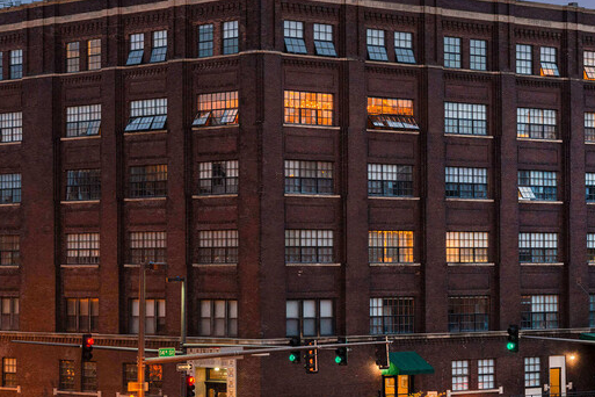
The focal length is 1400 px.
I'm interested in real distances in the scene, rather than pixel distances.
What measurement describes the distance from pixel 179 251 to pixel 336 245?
28.6ft

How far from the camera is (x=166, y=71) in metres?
78.5

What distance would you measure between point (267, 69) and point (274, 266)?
416 inches

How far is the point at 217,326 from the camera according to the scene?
7643cm

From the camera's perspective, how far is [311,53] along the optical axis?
76.9 meters

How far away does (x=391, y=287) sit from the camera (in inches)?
3126

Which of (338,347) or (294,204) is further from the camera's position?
(294,204)

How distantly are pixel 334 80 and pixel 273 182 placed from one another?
23.0ft

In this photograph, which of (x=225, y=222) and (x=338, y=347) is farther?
(x=225, y=222)

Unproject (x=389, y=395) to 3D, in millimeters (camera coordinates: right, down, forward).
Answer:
(5103, 10950, 78210)

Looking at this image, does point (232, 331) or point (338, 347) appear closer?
point (338, 347)

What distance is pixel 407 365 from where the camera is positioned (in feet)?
254

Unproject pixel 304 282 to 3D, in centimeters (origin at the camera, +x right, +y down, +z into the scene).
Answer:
(38, 458, 7644)

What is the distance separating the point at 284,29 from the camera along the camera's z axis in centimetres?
7649

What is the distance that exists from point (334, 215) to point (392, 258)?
464cm

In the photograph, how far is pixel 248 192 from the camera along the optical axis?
75.3 metres

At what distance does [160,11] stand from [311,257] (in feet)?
53.5

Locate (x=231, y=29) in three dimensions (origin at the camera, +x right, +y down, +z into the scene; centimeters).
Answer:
(-362, -923, 7673)

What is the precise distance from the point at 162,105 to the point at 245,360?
15.5 metres

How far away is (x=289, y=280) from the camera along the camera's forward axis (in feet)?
249

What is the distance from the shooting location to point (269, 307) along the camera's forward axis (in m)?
74.8
